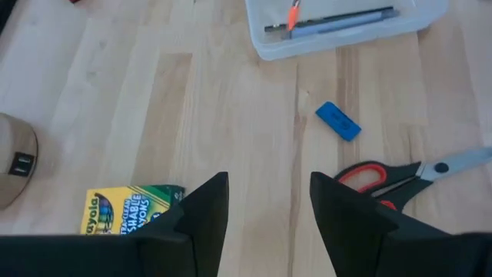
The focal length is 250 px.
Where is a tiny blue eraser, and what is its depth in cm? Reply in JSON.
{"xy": [344, 126], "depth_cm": 26.6}
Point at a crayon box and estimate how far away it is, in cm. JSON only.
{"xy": [124, 207], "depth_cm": 25.6}
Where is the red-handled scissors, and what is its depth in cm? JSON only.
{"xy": [403, 180], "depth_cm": 24.2}
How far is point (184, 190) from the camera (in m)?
0.28
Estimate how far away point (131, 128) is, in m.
0.32
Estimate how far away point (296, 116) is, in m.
0.28
